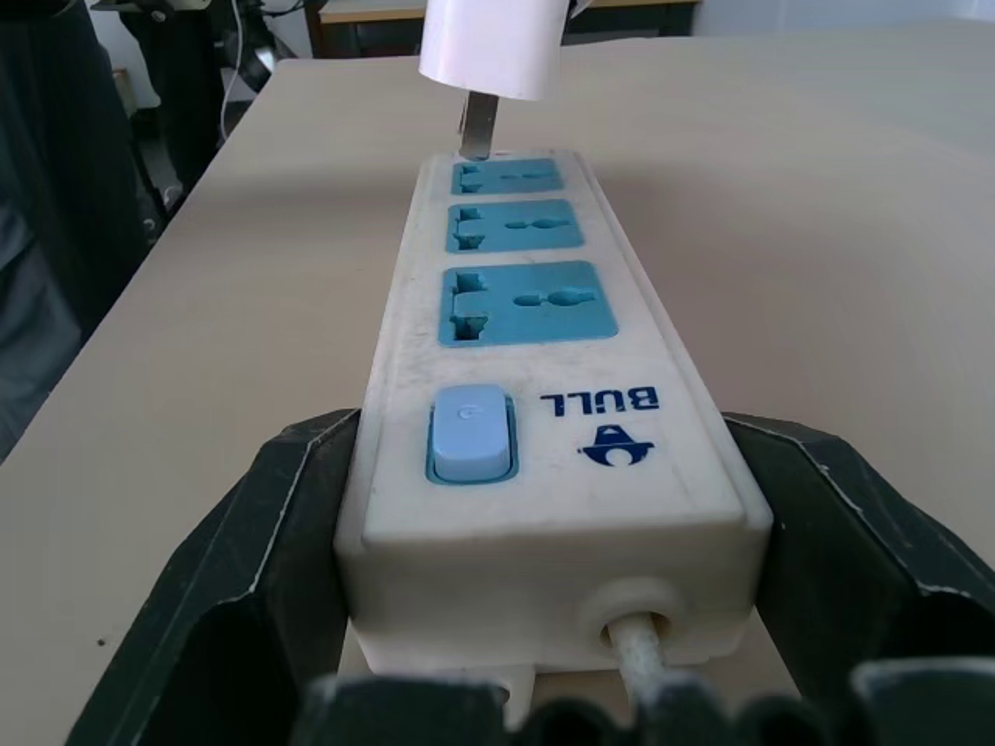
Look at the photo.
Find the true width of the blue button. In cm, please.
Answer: 1.2 cm
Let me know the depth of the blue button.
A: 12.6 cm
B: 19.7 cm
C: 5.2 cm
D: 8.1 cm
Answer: D
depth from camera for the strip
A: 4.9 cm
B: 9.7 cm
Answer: B
